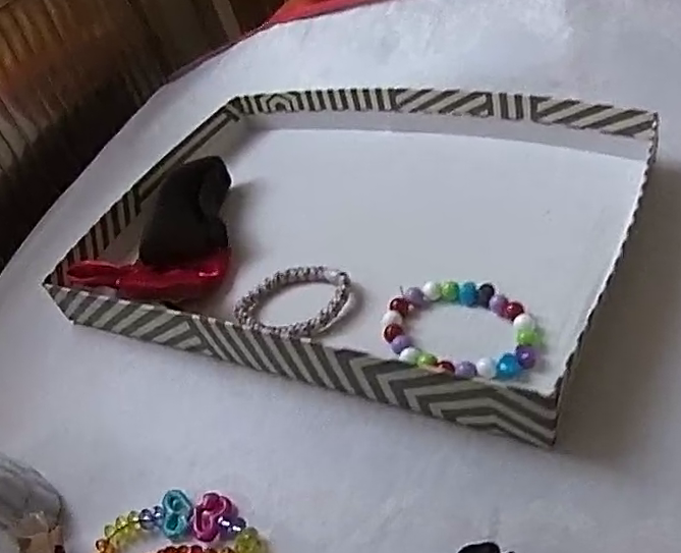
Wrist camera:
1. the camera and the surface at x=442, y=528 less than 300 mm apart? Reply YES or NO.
YES
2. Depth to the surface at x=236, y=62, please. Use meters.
0.579 m
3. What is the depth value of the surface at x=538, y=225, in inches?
13.0 in
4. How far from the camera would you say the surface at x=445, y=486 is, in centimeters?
23.1 cm
